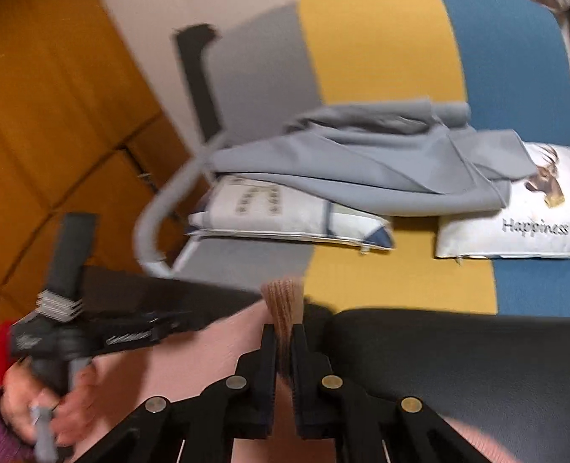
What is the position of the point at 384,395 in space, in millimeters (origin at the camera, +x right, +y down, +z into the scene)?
(79, 125, 161)

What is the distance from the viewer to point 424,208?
0.411m

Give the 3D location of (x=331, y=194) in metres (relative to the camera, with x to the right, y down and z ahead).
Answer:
(0.093, -0.075, 0.511)

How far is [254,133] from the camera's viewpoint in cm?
81.7

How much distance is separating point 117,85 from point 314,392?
1403mm

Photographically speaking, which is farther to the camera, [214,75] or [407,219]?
[214,75]

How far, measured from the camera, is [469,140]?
42.4cm

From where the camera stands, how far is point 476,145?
405 millimetres

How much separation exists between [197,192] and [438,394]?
1428 mm

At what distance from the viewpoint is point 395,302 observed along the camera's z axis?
0.413m

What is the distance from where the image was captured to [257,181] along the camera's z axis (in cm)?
63.4

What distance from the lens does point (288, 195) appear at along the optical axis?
56.3cm

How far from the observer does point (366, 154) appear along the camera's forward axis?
50.1 cm

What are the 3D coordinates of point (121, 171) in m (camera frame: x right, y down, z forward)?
(-0.731, -0.291, 0.981)

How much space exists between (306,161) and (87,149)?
0.953 meters

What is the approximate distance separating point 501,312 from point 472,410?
29.7 cm

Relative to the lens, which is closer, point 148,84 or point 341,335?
point 341,335

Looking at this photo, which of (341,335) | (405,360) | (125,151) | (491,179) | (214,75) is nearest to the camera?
(405,360)

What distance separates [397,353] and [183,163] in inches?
53.85

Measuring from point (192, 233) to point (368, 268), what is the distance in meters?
0.486

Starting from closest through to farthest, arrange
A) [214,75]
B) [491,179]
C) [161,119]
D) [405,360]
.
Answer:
[405,360] → [491,179] → [214,75] → [161,119]

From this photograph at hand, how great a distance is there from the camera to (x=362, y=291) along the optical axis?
45.5 cm

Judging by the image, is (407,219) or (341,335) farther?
(407,219)
